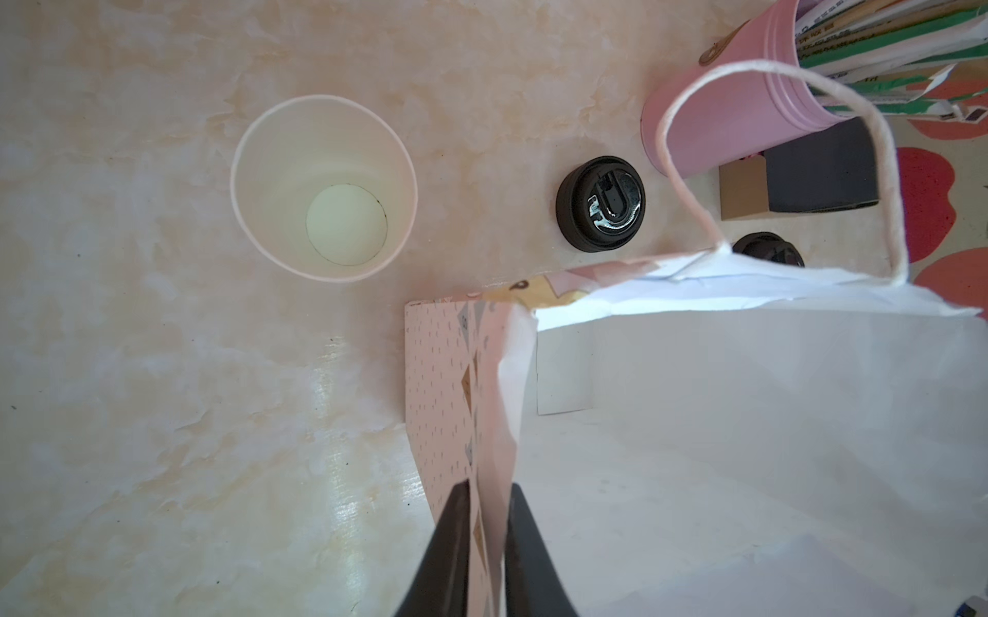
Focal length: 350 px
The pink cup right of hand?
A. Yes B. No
A. Yes
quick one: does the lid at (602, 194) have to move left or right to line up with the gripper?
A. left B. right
A. left
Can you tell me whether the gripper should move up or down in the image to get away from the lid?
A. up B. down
B. down
